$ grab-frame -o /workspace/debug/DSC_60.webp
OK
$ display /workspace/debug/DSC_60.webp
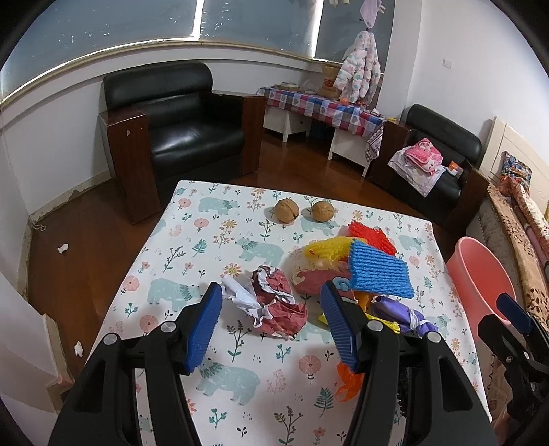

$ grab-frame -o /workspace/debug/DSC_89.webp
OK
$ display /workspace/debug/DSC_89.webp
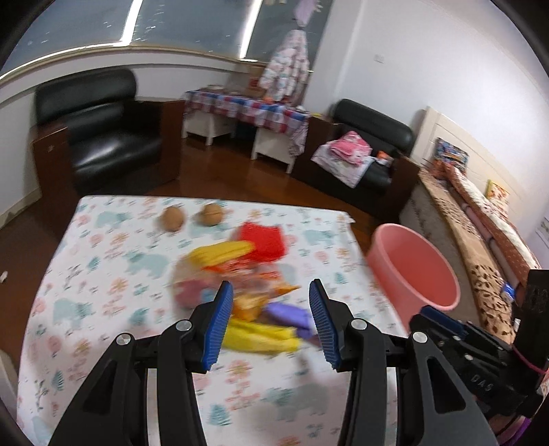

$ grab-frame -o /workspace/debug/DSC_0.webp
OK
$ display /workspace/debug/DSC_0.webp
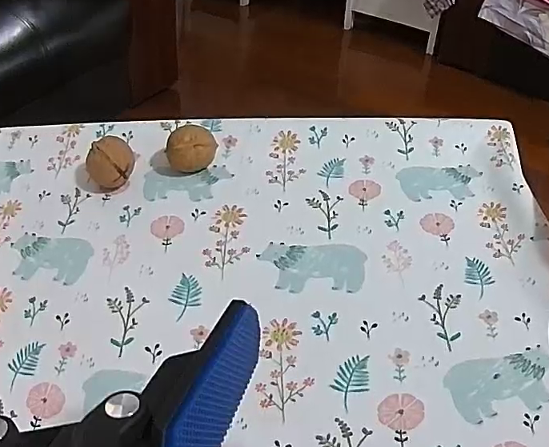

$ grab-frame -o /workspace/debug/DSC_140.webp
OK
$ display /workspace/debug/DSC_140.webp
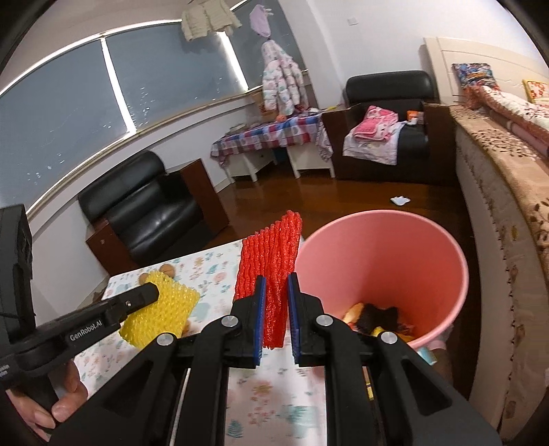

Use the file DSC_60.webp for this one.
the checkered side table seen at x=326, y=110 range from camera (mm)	1498
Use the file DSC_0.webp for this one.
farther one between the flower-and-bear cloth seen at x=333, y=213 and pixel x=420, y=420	flower-and-bear cloth seen at x=333, y=213
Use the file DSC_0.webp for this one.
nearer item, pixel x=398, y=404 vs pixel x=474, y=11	pixel x=398, y=404
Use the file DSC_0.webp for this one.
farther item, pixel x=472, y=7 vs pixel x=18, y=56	pixel x=472, y=7
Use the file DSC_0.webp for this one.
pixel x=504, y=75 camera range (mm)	1438
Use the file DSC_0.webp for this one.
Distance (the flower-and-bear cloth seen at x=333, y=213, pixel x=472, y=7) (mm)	1386
